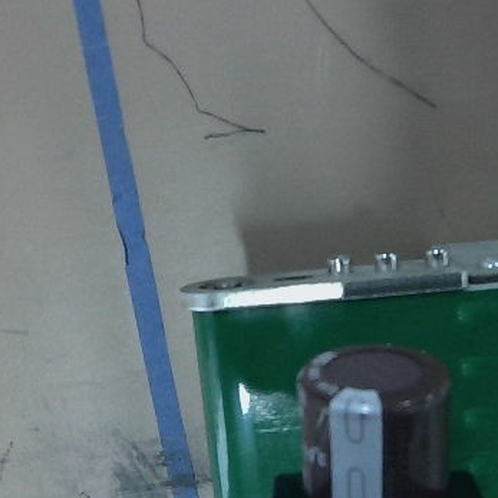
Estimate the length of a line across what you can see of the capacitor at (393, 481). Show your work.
Real size ≈ 2.9 cm
Edges: (303, 480), (446, 482)
Size in the image = √((446 - 303)² + (482 - 480)²) = 143 px
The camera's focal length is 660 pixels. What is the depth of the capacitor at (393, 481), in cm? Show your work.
Depth = focal length × real size / size in the image = 660 × 2.9 / 143 = 13.4 cm
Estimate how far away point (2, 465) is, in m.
0.27
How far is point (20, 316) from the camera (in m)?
0.26
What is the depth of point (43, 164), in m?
0.25
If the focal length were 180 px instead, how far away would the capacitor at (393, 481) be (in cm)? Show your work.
Depth = focal length × real size / size in the image = 180 × 2.9 / 143 = 3.7 cm
